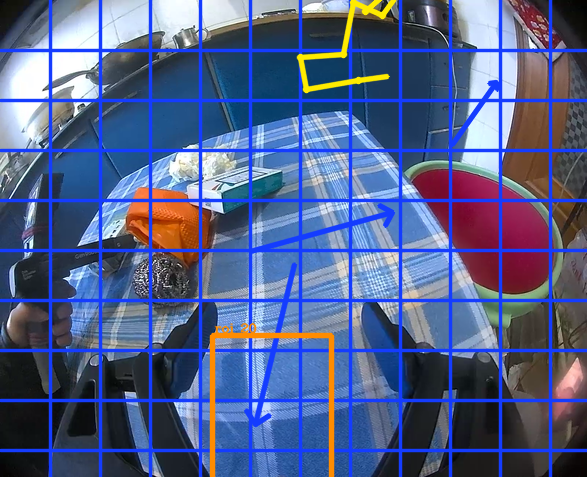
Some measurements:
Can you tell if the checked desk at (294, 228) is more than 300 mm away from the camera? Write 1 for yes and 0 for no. 0
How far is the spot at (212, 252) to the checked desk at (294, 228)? 78 mm
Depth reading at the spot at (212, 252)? It's 199 mm away.
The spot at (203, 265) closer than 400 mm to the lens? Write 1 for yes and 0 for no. 1
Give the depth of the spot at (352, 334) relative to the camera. About 127 mm.
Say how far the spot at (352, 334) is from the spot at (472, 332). About 84 mm, straight-line.
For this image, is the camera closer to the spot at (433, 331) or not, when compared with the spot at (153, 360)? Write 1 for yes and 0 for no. 0
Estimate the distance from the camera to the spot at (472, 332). It's roughly 102 mm from the lens.
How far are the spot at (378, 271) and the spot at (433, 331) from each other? Roughly 59 mm.
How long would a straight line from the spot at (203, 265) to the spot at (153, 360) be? Close to 134 mm.
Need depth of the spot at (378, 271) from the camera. The camera is 151 mm from the spot at (378, 271).
